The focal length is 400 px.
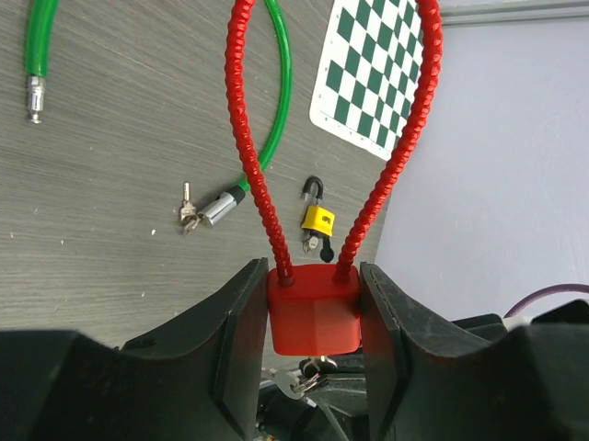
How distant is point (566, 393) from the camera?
0.030 meters

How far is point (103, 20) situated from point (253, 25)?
16.6 centimetres

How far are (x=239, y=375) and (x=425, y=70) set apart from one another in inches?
3.59

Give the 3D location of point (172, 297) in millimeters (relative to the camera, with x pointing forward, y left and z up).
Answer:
(421, 126, -80)

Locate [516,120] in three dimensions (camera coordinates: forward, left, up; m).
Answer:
(0.723, -0.421, 0.189)

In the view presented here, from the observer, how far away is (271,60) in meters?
0.463

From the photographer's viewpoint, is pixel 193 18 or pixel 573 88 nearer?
pixel 193 18

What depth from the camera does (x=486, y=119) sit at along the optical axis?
0.756 m

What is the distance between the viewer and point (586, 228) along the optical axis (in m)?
0.637

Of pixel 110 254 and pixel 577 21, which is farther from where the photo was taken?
pixel 577 21

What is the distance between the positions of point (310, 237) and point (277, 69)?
0.777 feet

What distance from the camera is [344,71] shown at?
58.0 centimetres

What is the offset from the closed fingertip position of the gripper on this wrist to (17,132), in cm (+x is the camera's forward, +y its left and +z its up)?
(13.8, 19.9, 8.0)

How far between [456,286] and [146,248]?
58.7cm

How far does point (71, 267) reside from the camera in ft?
1.098

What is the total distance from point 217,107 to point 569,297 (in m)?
0.636

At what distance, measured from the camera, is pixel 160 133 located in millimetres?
373

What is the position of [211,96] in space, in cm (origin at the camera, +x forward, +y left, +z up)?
(40.8, 8.4, 12.6)

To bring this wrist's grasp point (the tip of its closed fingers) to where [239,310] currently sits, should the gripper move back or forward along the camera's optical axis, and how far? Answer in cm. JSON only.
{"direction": "back", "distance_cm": 5.4}

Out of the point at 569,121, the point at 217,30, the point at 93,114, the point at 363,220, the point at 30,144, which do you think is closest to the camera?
the point at 363,220

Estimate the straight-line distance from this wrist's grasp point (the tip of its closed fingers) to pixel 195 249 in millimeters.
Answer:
305

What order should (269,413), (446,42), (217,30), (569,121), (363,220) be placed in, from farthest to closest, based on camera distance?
1. (446,42)
2. (569,121)
3. (269,413)
4. (217,30)
5. (363,220)

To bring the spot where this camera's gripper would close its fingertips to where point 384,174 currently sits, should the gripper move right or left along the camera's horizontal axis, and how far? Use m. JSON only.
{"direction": "right", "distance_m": 0.021}

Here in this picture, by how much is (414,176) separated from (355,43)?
33.4cm

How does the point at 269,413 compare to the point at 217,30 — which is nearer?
the point at 217,30

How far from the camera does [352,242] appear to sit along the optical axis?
0.129 m

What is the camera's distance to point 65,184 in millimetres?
318
